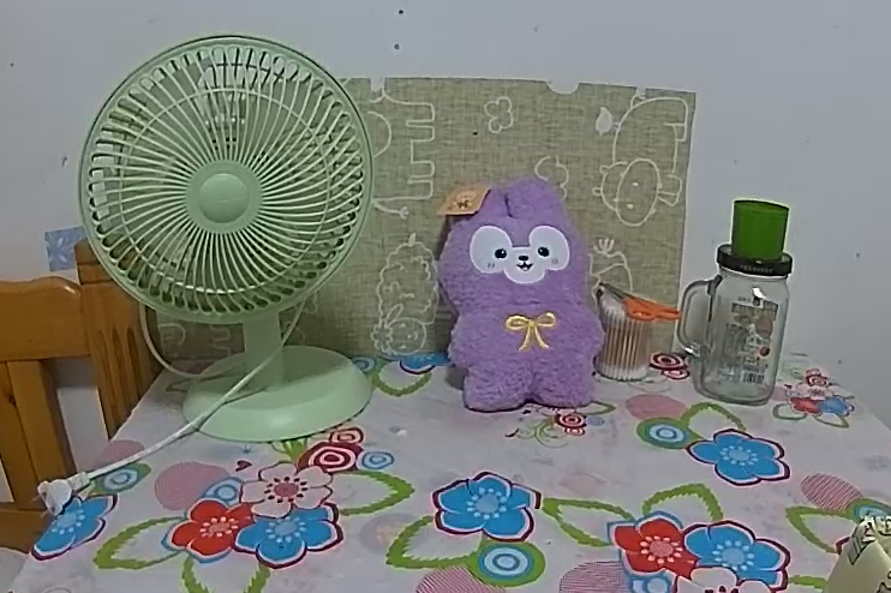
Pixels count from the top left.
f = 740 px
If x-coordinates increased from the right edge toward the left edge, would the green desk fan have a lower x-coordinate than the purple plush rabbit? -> no
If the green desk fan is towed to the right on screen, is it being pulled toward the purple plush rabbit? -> yes
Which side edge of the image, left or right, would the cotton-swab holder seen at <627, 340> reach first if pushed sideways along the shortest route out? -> right
